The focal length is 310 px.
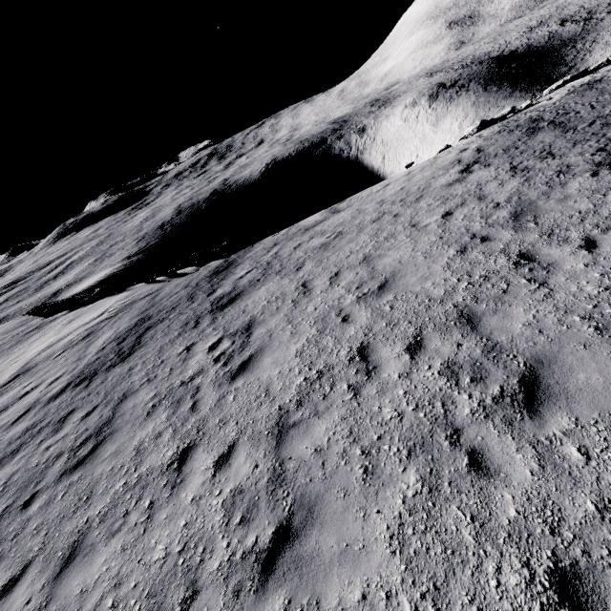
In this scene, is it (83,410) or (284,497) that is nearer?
(284,497)

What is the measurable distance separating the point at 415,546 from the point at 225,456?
3446 mm

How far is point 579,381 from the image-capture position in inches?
164

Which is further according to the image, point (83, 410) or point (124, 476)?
point (83, 410)

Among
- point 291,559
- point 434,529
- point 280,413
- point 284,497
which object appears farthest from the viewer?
point 280,413

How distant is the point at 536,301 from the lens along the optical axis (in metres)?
5.54

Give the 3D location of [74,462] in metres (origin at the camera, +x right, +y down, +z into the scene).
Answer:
(-5.50, 3.74, 7.28)

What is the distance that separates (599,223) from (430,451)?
20.6 feet

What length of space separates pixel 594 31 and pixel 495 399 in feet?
339

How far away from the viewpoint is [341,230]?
12398mm

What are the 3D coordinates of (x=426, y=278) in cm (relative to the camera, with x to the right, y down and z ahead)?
(294, -66, 745)

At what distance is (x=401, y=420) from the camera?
477cm

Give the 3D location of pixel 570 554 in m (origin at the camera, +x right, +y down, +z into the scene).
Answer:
(2.56, 2.41, 2.96)

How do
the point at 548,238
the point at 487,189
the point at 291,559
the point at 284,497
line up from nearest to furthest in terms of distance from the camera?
the point at 291,559
the point at 284,497
the point at 548,238
the point at 487,189

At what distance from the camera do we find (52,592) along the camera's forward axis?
15.9ft

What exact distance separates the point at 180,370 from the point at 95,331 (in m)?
9.21

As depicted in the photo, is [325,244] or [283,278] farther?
[325,244]

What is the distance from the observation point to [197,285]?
14.3 metres

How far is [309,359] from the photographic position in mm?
6812

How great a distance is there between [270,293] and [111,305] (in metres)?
13.3

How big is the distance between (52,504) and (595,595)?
29.2ft

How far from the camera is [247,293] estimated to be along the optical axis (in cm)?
1114

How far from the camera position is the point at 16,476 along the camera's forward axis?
7.79 m
